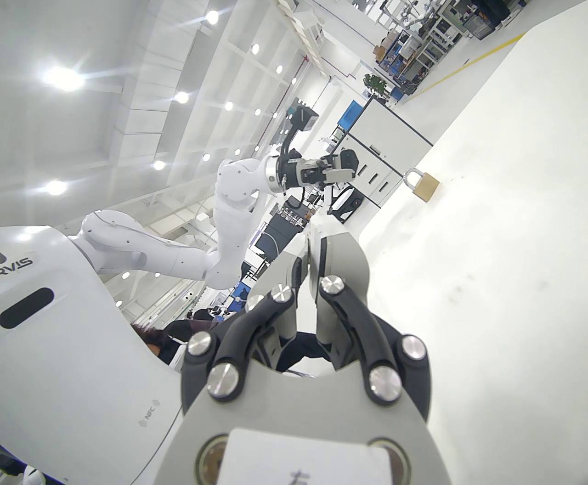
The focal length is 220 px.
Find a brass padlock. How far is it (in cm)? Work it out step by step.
Pixel: (425, 187)
Endpoints: (413, 192), (426, 172)
Size in pixels = sqrt((426 - 413)**2 + (192 - 172)**2) = 24 px
True size ~ 4.4 cm
Depth = focal length * true size / size in pixels = 220 * 4.4 / 24 = 40.3 cm
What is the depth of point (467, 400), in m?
0.166
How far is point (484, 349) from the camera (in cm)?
17.9
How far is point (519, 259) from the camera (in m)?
0.196
